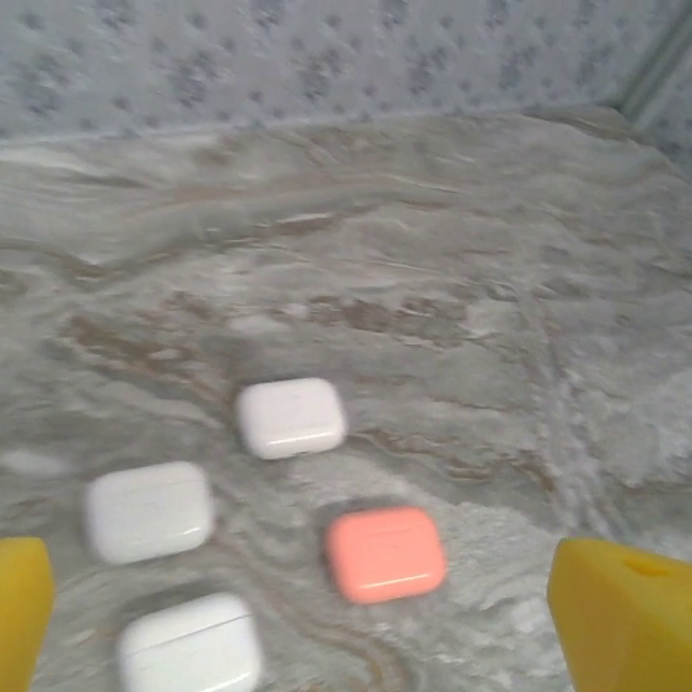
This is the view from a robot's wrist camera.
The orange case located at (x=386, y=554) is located 210 mm from the end effector's fingertips.
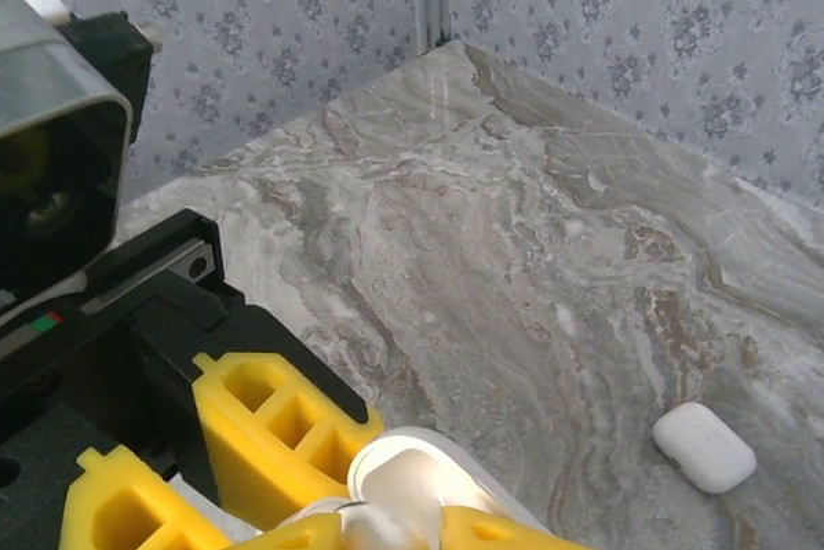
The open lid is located 14 mm from the end effector's fingertips.
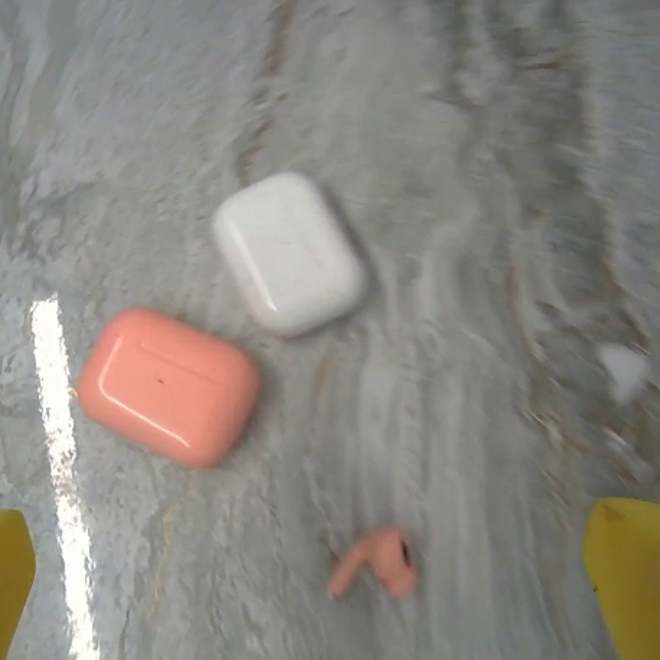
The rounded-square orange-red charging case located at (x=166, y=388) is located 107 mm from the end effector's fingertips.
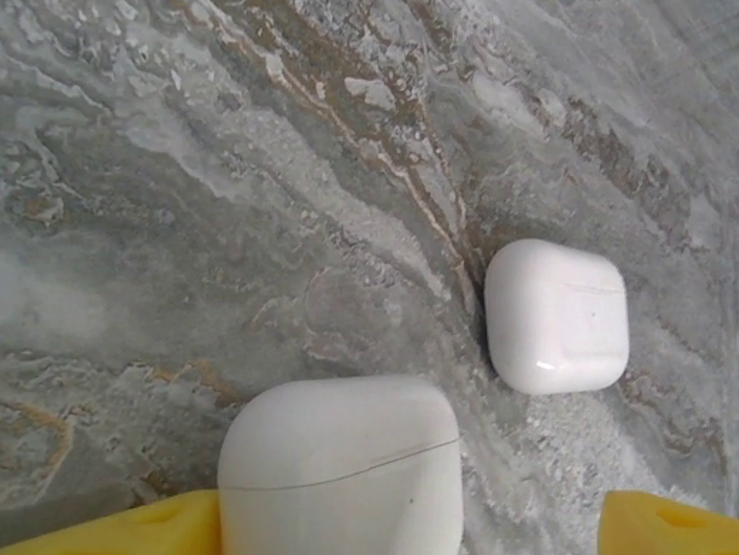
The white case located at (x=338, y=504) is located 13 mm from the end effector's fingertips.
